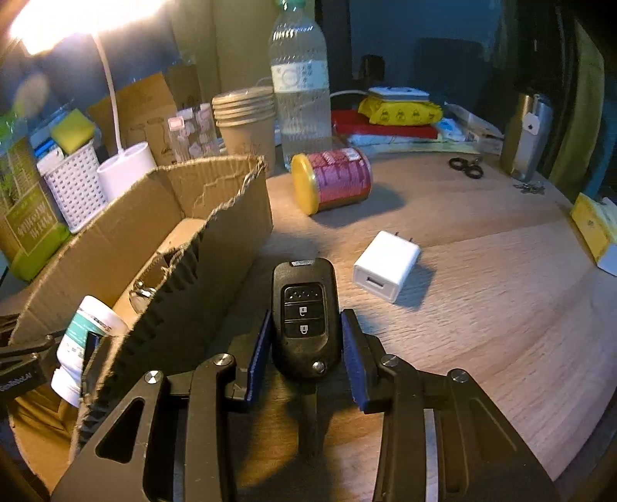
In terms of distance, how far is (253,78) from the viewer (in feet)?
1.07

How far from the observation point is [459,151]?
322 millimetres

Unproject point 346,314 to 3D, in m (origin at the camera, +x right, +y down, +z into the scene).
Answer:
(0.020, 0.029, 0.110)

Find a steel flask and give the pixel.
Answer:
(528, 135)

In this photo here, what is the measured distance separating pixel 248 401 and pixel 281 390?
6.4cm

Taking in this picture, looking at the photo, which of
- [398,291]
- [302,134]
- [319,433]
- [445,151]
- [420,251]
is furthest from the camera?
[445,151]

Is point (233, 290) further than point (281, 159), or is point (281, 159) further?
point (281, 159)

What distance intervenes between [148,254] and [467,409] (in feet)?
0.81

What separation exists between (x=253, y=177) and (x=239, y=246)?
4.5cm

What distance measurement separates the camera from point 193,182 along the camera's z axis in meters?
0.20

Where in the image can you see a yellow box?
(594, 228)

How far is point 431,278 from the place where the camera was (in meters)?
0.16

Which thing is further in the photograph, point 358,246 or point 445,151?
point 445,151

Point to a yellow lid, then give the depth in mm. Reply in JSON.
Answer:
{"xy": [306, 185], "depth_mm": 194}

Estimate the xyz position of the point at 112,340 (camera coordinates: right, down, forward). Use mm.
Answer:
(-117, 53, 102)

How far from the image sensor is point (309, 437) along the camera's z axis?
0.279 ft

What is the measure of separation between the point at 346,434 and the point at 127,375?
0.350ft

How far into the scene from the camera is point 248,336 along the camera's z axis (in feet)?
0.30

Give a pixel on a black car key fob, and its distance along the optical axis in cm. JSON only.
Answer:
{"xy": [305, 309], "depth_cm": 11.1}

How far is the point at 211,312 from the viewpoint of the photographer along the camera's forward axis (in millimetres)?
125

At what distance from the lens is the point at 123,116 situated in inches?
9.17

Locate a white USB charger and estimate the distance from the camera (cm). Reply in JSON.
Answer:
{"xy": [386, 267], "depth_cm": 14.8}
